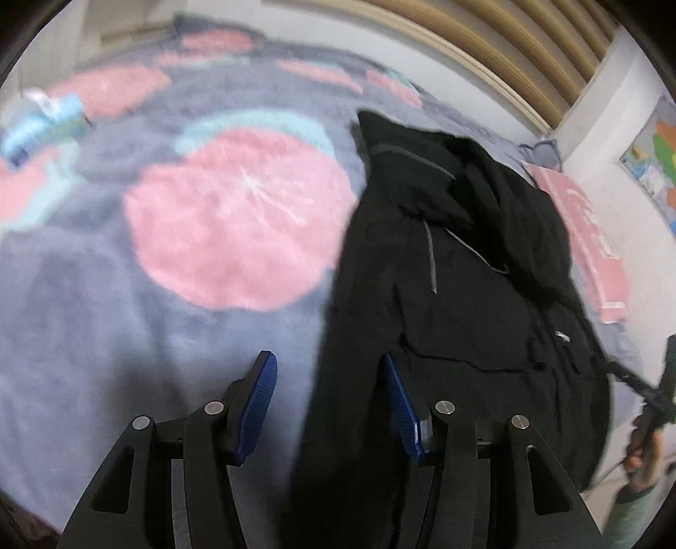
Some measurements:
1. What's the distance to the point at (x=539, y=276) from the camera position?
8.8 in.
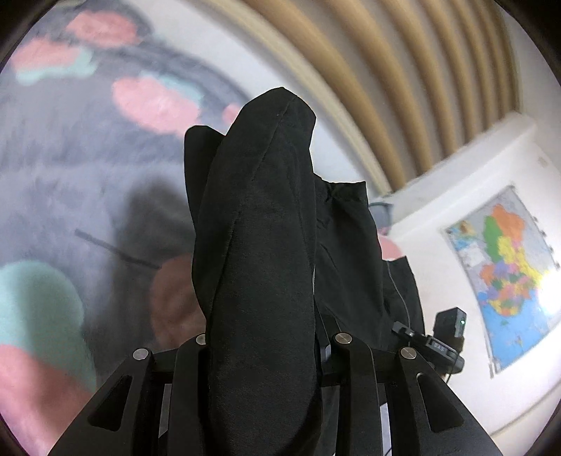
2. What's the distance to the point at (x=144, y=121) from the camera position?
10.6 in.
